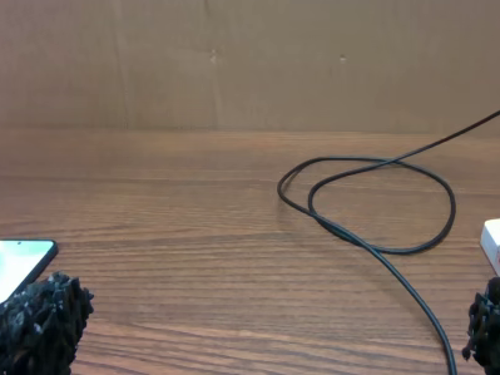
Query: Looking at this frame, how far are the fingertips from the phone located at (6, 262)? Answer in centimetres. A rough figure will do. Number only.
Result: 38
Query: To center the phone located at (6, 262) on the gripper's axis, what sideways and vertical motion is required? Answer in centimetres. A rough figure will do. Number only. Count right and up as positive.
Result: -25, -17
